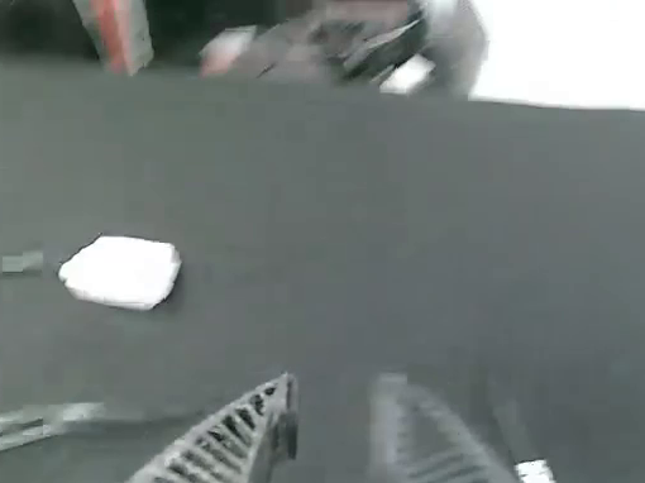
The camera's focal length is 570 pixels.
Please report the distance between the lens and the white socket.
33.4 centimeters
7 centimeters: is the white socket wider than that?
nope
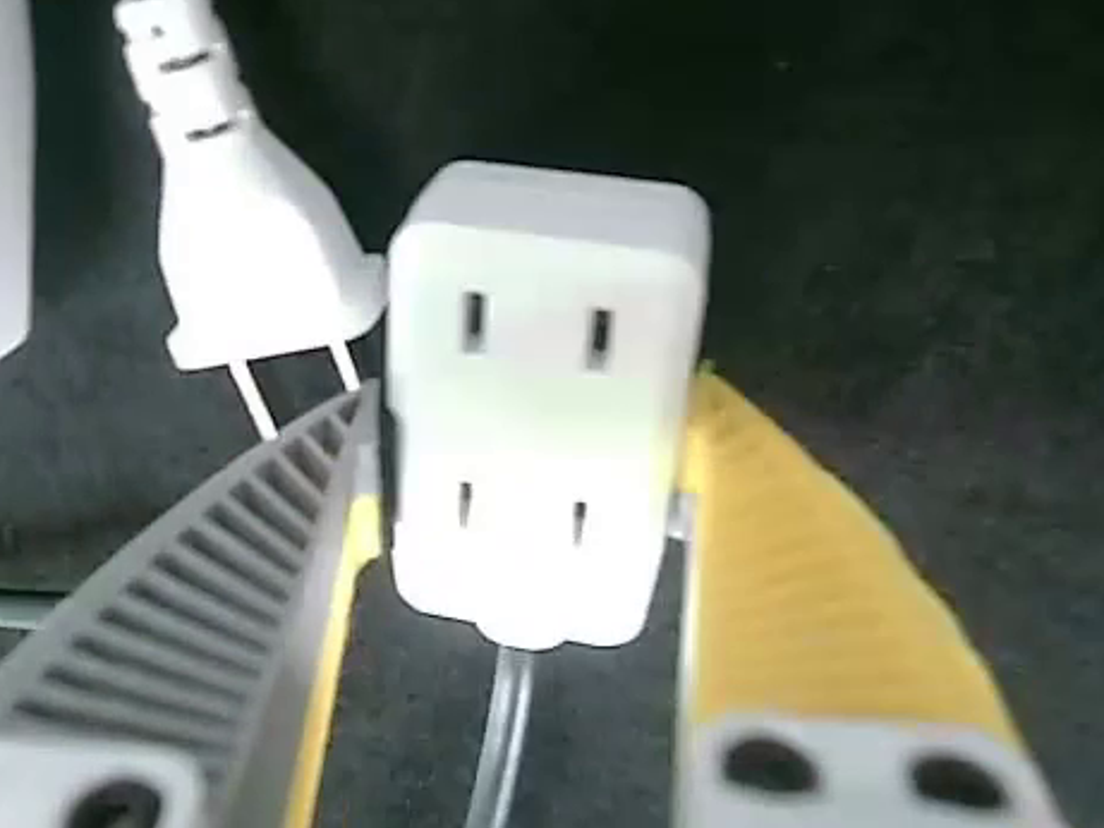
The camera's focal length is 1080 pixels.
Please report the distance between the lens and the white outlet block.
11.7 centimeters
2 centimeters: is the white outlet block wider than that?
yep
